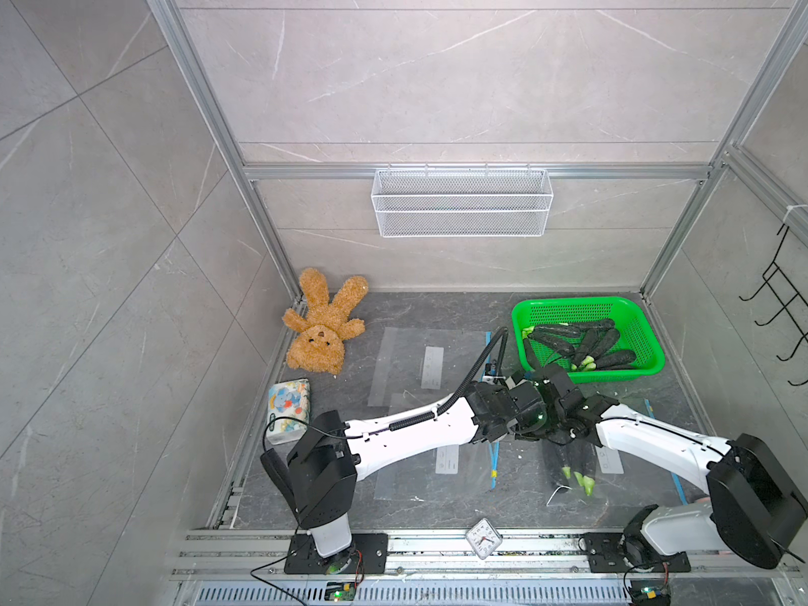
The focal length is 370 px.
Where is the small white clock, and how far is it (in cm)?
(484, 539), 75.4 cm
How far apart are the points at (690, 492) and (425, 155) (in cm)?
100.9
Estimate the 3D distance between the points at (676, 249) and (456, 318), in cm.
70.1
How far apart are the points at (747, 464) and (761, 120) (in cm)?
78.9
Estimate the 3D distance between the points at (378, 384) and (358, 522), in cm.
34.0
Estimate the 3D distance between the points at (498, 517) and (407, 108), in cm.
93.0
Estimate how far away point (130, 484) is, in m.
0.65
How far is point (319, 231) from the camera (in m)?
1.09
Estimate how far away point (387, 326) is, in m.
1.14
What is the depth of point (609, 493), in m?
0.83
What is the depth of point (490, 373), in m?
0.73
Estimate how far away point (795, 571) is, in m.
0.74
